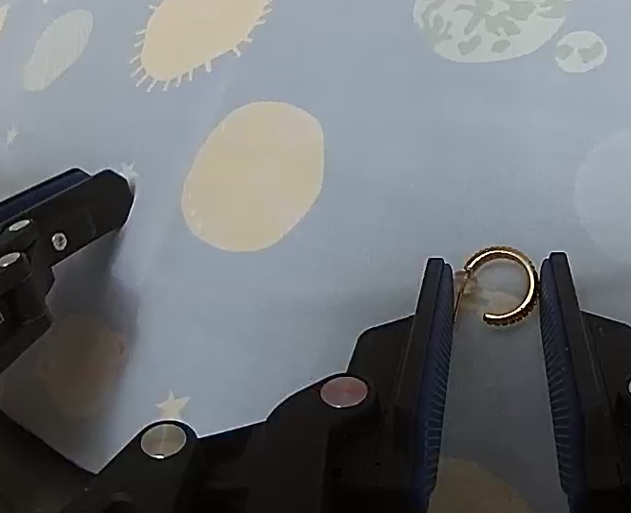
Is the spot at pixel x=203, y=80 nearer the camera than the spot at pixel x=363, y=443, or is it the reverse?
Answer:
The spot at pixel x=363, y=443.
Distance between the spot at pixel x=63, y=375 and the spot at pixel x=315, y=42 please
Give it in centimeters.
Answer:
Roughly 14.2 centimetres.
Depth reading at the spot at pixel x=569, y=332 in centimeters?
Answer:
Roughly 8.7 centimetres.
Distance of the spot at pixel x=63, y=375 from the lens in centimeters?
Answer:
Roughly 19.1 centimetres.
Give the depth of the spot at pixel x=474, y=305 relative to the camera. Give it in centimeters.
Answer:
Roughly 13.7 centimetres.
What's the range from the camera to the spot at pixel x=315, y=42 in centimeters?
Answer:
Roughly 18.8 centimetres.
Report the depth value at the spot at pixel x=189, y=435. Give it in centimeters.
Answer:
Roughly 7.9 centimetres.
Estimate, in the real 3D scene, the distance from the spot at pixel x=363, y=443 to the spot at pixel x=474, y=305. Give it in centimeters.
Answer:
Roughly 6.8 centimetres.
